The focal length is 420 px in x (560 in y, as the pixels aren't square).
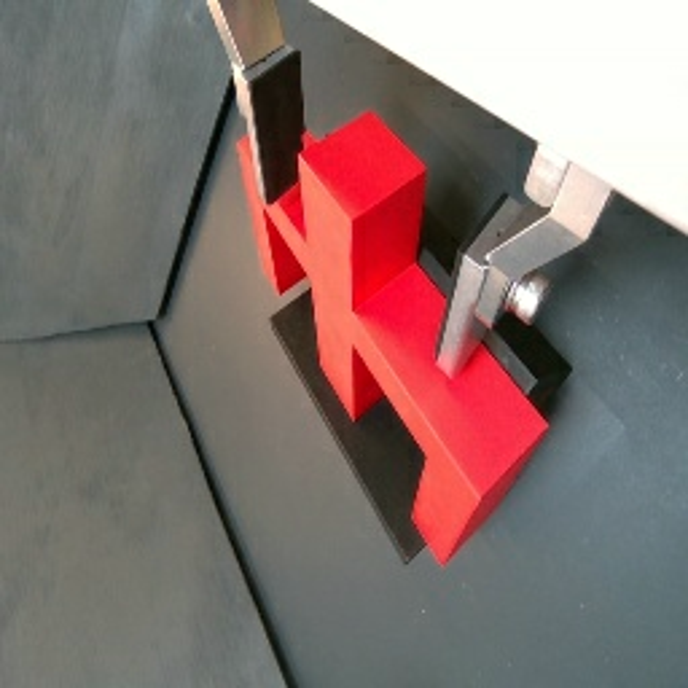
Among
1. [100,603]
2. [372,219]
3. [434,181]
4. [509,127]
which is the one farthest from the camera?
[100,603]

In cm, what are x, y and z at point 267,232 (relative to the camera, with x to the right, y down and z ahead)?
(-3.4, -4.1, 20.9)

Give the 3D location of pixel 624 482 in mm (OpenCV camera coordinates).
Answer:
(109, 39, 157)

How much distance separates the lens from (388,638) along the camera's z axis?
9.04 inches

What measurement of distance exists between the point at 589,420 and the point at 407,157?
107mm

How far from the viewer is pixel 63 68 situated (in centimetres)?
31.1

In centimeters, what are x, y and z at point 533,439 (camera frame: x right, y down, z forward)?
(6.0, 2.2, 12.7)

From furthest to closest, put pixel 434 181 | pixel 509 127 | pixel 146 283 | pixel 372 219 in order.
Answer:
pixel 146 283
pixel 434 181
pixel 509 127
pixel 372 219

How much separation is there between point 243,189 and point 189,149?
55 millimetres

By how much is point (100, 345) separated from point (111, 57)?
194 millimetres

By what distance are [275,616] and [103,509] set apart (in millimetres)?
156

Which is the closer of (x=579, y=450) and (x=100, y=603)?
(x=579, y=450)

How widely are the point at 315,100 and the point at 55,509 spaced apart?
315 mm

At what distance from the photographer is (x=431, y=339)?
0.470ft

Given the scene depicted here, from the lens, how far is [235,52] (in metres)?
0.133

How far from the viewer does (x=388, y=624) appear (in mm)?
230

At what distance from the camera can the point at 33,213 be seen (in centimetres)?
35.9

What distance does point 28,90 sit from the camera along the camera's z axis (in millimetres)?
320

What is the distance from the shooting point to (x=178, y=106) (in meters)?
0.311

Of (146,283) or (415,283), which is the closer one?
(415,283)

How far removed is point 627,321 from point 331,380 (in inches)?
4.94

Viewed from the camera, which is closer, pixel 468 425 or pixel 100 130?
pixel 468 425

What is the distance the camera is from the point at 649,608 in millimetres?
153
